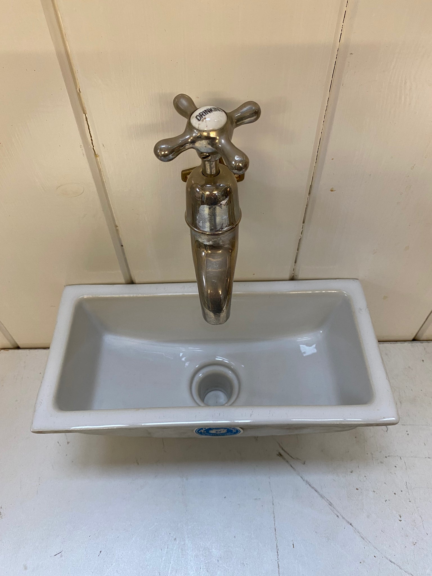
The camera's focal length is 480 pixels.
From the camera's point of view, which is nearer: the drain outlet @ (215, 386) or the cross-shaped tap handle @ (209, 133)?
The cross-shaped tap handle
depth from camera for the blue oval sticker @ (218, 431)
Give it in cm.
39.3 cm
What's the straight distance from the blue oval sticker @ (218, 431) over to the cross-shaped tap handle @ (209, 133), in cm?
23.4 cm
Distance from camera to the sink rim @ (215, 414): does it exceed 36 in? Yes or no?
No
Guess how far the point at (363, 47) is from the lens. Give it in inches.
12.5 in
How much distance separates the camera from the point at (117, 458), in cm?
48.6 cm
